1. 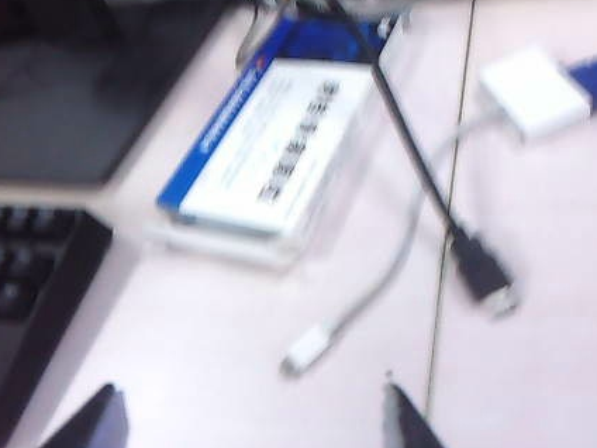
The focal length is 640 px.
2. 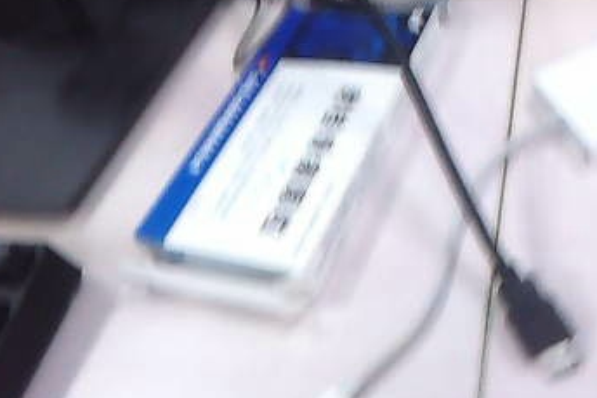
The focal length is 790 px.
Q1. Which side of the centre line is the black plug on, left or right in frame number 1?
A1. Right.

